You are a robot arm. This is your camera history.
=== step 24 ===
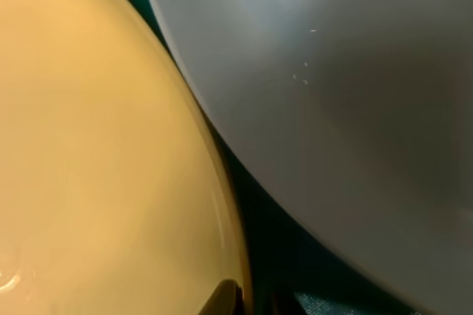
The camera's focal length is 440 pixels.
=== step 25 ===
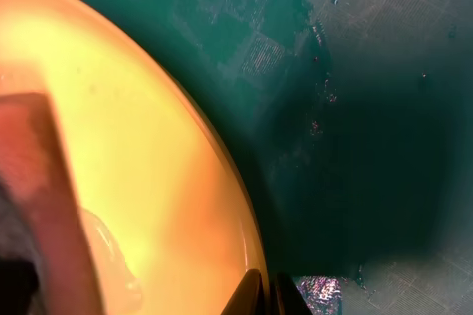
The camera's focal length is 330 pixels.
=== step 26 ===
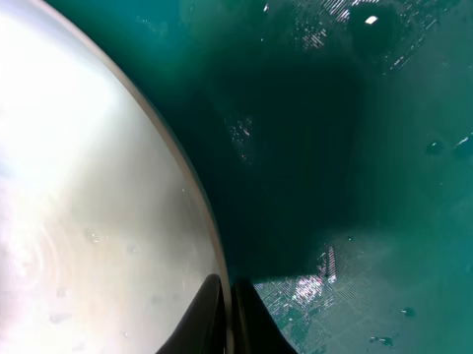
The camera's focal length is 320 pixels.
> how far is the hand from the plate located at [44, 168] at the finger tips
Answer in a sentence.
The plate located at [44, 168] sits 2.7 inches from the gripper's fingertips.
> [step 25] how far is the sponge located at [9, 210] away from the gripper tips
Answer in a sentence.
The separation between the fingertips and the sponge located at [9, 210] measures 3.8 inches.
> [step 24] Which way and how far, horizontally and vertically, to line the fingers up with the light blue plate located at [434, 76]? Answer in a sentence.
The alignment correction needed for the light blue plate located at [434, 76] in the tool frame is 1.4 inches right and 1.9 inches up.
